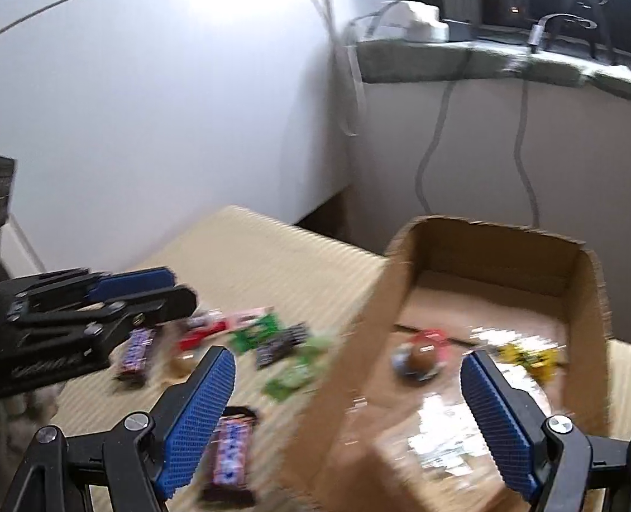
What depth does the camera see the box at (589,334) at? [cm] Approximately 18.9 cm
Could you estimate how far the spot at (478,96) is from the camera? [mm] Approximately 458 mm
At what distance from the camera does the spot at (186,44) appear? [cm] Approximately 40.6 cm
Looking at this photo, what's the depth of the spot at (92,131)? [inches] Approximately 14.1 in
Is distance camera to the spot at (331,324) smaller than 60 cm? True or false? True
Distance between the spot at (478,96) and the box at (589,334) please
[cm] Approximately 41.6 cm
